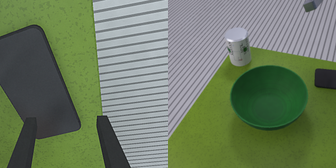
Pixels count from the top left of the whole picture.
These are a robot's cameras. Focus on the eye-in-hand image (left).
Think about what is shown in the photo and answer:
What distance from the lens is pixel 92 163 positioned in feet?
0.988

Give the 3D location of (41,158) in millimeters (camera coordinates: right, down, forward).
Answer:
(-72, 124, 287)

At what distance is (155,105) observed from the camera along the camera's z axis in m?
1.429

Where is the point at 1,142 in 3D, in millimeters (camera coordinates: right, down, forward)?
(-130, 93, 263)

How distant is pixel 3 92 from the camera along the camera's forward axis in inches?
8.46

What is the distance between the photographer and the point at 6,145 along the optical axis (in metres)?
0.266

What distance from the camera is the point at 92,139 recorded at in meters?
0.271

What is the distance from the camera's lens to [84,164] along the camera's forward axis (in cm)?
30.1

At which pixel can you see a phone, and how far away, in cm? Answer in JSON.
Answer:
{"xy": [32, 80], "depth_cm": 20.0}

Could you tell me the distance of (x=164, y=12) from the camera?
3.516 ft

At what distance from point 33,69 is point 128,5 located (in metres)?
0.988

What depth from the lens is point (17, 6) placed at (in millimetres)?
166
